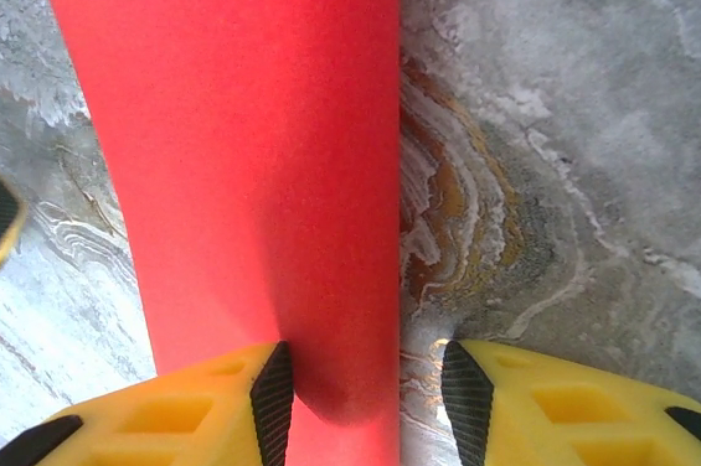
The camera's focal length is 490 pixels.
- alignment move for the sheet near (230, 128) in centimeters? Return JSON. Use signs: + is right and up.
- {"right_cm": -2.6, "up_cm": 4.2}
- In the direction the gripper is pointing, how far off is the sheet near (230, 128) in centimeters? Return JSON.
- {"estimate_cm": 1.4}
